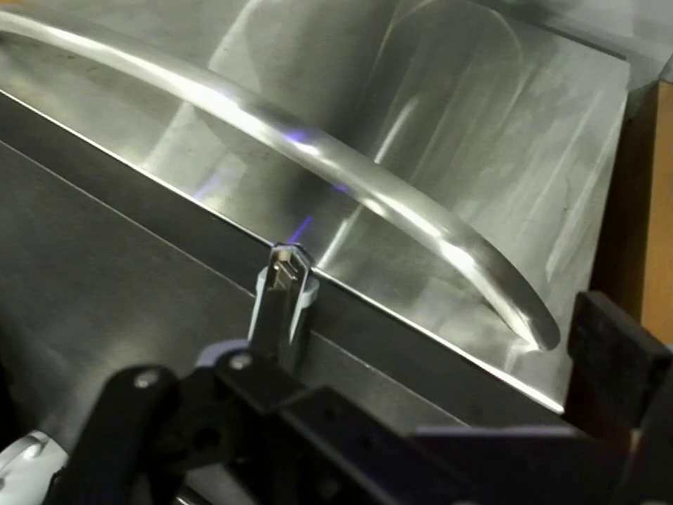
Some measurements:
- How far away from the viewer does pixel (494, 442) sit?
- Pixel (494, 442) sits about 3.6 in away.
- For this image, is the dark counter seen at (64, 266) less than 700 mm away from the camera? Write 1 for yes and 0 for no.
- 1
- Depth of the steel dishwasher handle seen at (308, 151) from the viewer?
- Its depth is about 13.0 in.
